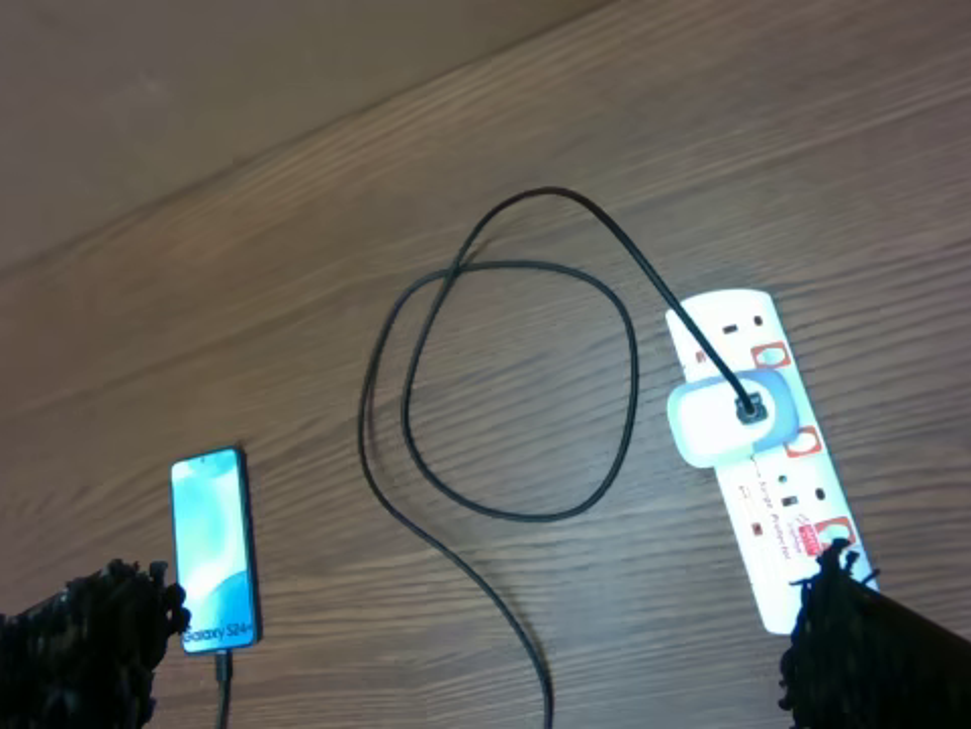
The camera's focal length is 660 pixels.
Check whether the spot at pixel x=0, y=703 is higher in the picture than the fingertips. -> No.
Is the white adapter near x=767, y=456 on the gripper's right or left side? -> Right.
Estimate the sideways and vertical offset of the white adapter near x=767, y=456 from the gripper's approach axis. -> Right 6.5 inches and down 5.6 inches.
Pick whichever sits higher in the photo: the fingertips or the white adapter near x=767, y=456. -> The white adapter near x=767, y=456.
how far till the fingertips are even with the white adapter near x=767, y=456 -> 10.2 inches.
